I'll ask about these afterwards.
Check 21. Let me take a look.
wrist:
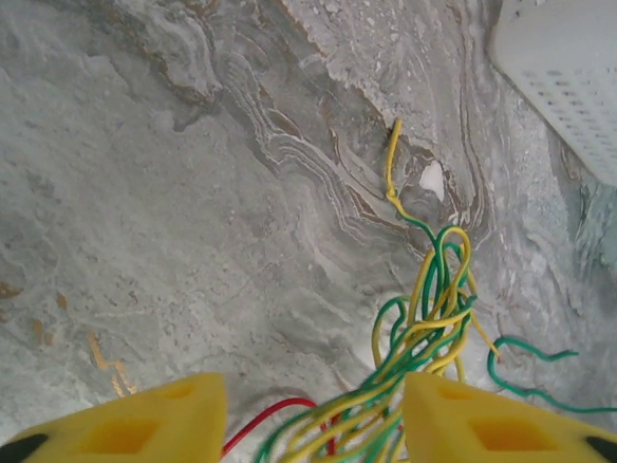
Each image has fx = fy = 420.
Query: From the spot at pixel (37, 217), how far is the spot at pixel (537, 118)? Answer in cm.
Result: Around 29.5 cm.
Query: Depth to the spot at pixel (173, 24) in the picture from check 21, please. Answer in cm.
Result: Around 13.3 cm.
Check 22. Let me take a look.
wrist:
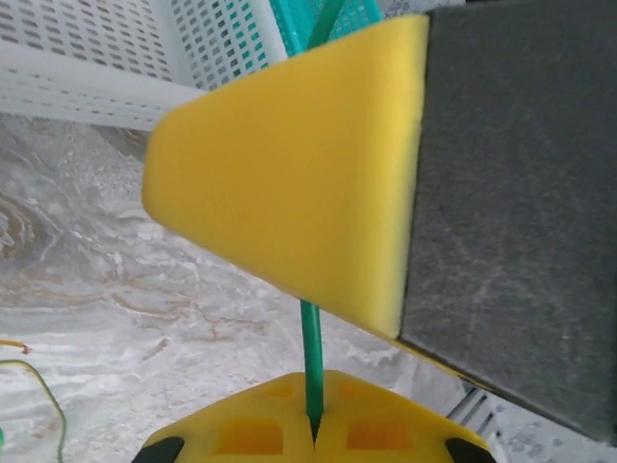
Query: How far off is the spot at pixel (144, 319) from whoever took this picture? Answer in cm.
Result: Around 29.7 cm.
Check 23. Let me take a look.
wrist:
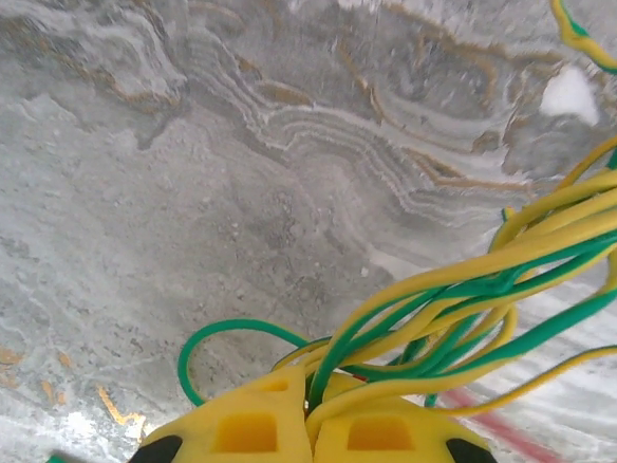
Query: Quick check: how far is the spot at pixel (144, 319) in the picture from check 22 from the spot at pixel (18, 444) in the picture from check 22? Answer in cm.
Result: Around 10.1 cm.
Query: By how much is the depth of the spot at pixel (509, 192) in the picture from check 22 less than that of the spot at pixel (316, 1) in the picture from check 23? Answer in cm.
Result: 7.7 cm.
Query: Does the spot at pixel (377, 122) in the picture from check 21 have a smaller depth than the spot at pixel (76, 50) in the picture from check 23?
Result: No.
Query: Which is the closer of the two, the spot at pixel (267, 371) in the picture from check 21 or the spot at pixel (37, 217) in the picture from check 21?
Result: The spot at pixel (37, 217) in the picture from check 21.
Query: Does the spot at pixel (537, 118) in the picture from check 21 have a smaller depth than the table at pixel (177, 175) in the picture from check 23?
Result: No.
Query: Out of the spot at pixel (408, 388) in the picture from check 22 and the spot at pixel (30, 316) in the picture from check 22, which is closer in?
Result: The spot at pixel (30, 316) in the picture from check 22.
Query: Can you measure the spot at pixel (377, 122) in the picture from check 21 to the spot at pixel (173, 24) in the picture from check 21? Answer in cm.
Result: Around 9.6 cm.
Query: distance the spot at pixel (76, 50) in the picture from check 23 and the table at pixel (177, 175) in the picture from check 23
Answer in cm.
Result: Around 4.2 cm.
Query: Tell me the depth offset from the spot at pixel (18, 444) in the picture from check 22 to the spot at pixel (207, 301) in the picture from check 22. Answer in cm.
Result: Around 12.3 cm.
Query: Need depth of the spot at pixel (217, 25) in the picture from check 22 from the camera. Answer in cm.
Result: Around 39.0 cm.
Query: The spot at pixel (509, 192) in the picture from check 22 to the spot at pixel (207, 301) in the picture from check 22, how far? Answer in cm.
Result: Around 32.3 cm.
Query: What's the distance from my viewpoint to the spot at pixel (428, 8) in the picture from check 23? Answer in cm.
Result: Around 12.7 cm.
